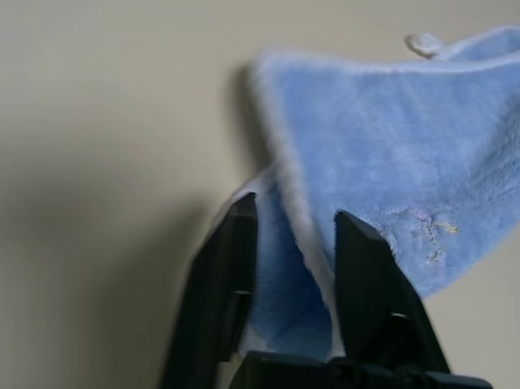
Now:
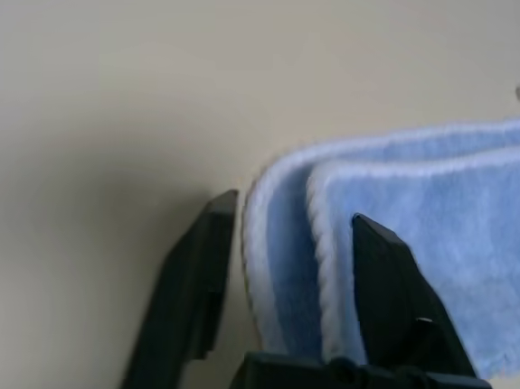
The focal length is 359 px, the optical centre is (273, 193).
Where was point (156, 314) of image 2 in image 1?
on the gripper
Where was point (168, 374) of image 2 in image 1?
on the gripper
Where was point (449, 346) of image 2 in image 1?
on the gripper
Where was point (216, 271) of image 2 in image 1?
on the gripper
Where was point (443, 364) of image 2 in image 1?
on the gripper
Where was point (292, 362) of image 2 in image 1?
on the gripper
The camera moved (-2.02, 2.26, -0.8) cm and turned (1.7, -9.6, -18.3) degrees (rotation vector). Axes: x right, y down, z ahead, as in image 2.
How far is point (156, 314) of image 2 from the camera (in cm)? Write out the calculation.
Match in image 1: it moves with the camera, so can't triangulate
Depth by eye ~ 7.6 cm
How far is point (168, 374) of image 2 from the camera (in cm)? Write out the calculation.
Match in image 1: it moves with the camera, so can't triangulate
Depth by eye ~ 6.4 cm
